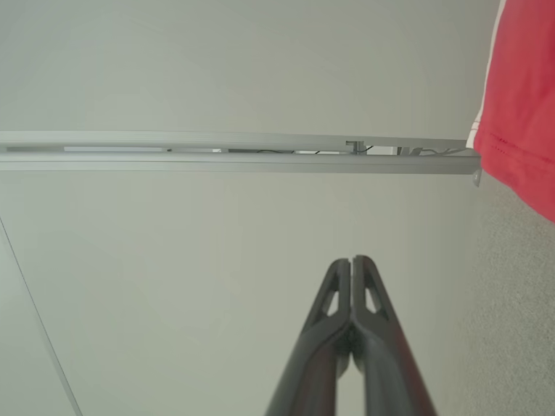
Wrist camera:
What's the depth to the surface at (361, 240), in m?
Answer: around 0.706 metres
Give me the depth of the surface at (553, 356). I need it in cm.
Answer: around 21.0 centimetres
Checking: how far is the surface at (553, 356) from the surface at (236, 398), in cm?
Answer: around 82.5 centimetres
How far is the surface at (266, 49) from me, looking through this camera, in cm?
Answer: around 61.0 centimetres
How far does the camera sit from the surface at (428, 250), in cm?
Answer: around 69.6 centimetres
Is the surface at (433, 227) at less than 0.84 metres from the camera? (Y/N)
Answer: Y
